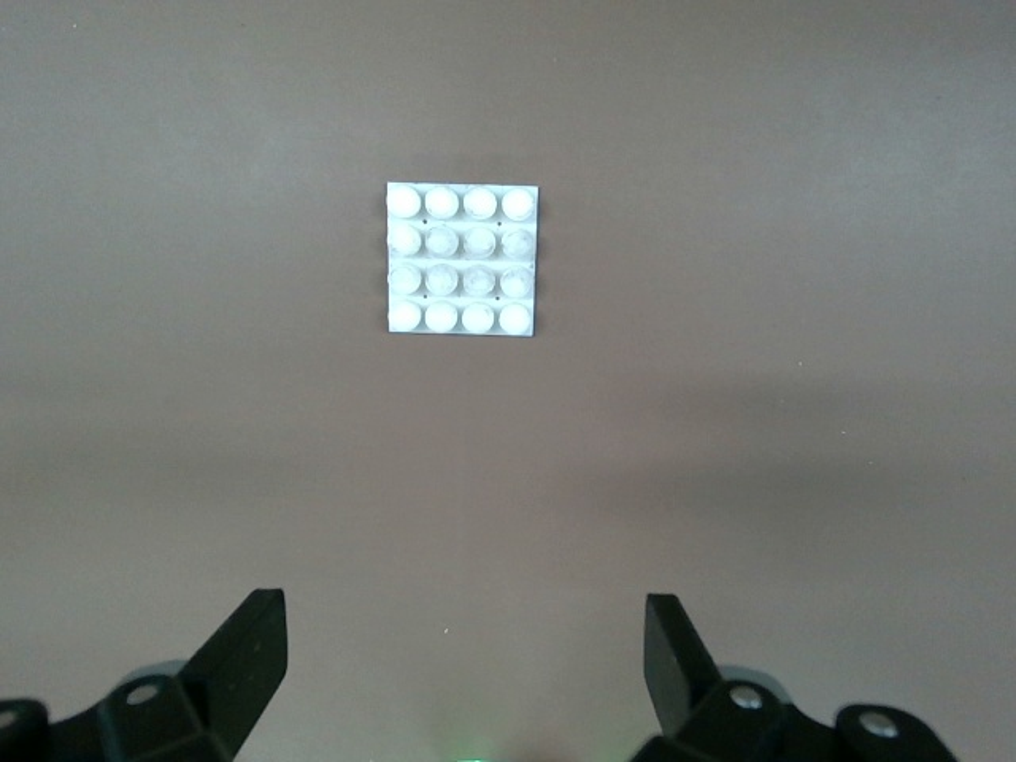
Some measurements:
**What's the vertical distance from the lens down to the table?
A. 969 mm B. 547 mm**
B. 547 mm

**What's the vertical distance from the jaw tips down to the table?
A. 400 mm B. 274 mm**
A. 400 mm

